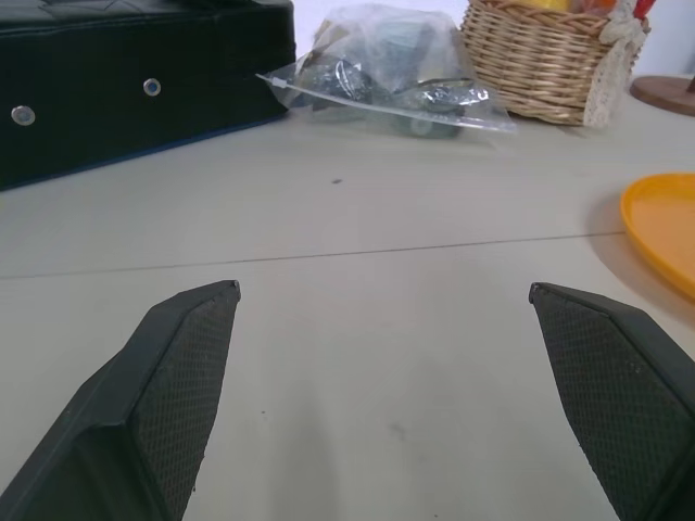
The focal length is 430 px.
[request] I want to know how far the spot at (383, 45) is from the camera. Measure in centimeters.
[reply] Along the camera's viewing axis, the spot at (383, 45) is 45.5 centimeters out.
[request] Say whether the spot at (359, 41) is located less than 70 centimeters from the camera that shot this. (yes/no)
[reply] Yes.
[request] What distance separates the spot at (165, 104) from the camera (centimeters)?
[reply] The spot at (165, 104) lies at roughly 35.9 centimeters from the camera.
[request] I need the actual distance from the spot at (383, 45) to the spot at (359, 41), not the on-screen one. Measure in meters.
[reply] In the real scene, the spot at (383, 45) and the spot at (359, 41) are separated by 0.026 meters, point to point.
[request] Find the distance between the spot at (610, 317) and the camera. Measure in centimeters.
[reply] Along the camera's viewing axis, the spot at (610, 317) is 7.4 centimeters out.
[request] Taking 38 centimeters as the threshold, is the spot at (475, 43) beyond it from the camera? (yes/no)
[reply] Yes.
